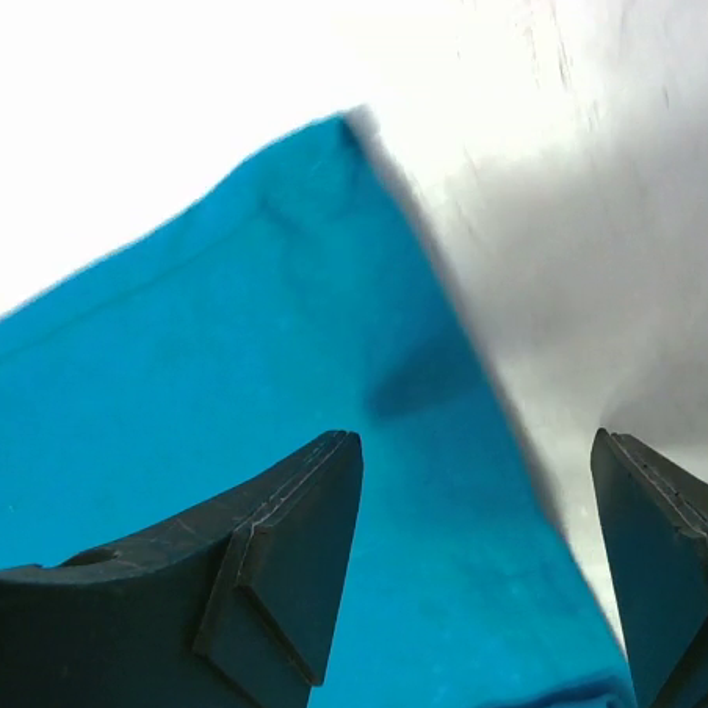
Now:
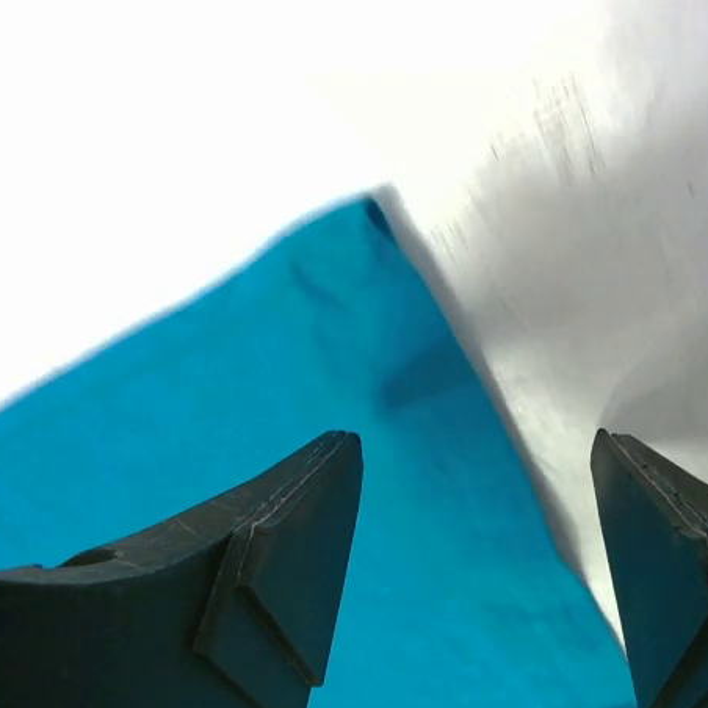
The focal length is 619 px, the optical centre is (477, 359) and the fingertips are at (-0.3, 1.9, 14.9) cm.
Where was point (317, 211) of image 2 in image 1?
[288, 132]
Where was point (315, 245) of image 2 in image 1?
[284, 170]
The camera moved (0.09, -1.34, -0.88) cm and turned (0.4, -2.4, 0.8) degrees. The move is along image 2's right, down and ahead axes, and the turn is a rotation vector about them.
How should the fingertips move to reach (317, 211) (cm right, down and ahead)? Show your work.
Match in image 1: (288, 132)
Lens distortion: small
Without the rotation = (288, 132) rotated by (-0.4, 2.4, -0.8) degrees = (313, 142)
Disparity in y = 142 - 211 = -69 px
Pixels from centre = 142 - 359 = -217 px
Depth = (focal length × move down - pixels from centre × move ahead) / disparity = (619 × (-1.34) - (-217) × (-0.88)) / (-69) = (-829.46 - 190.96) / (-69) = -1020.42 / (-69) = 14.8 cm
Right of the camera = (x - centre x) × depth / focal length = (317 - 477) × 14.8 / 619 = -3.8 cm
Down from the camera = (y - centre y) × depth / focal length = (211 - 359) × 14.8 / 619 = -3.5 cm
Offset = (right, down, depth) - fingertips = (-3.8, -3.5, 14.8) - (-0.3, 1.9, 14.9) = (-3.5, -5.4, -0.1) cm
Is that point where the fingertips would close? no
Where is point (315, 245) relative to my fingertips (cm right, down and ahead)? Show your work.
Match in image 1: (284, 170)
Lens distortion: small
Without the rotation = (284, 170) rotated by (-0.4, 2.4, -0.8) degrees = (310, 179)
Disparity in y = 179 - 245 = -66 px
Pixels from centre = 179 - 359 = -180 px
Depth = (focal length × move down - pixels from centre × move ahead) / disparity = (619 × (-1.34) - (-180) × (-0.88)) / (-66) = (-829.46 - 158.4) / (-66) = -987.86 / (-66) = 15.0 cm
Right of the camera = (x - centre x) × depth / focal length = (315 - 477) × 15.0 / 619 = -3.9 cm
Down from the camera = (y - centre y) × depth / focal length = (245 - 359) × 15.0 / 619 = -2.8 cm
Offset = (right, down, depth) - fingertips = (-3.9, -2.8, 15.0) - (-0.3, 1.9, 14.9) = (-3.6, -4.7, 0.1) cm
Is that point where the fingertips would close? no
